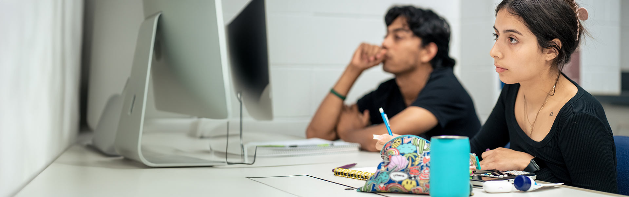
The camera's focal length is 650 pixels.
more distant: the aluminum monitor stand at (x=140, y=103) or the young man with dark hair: The young man with dark hair
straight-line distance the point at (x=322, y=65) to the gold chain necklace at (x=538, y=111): 1.40 metres
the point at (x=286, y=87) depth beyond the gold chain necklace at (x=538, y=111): 1.26 metres
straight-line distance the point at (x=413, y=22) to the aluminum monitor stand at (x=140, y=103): 1.06 metres
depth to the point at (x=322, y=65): 2.72 metres
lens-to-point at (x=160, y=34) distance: 1.57 metres
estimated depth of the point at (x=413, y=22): 2.22 metres
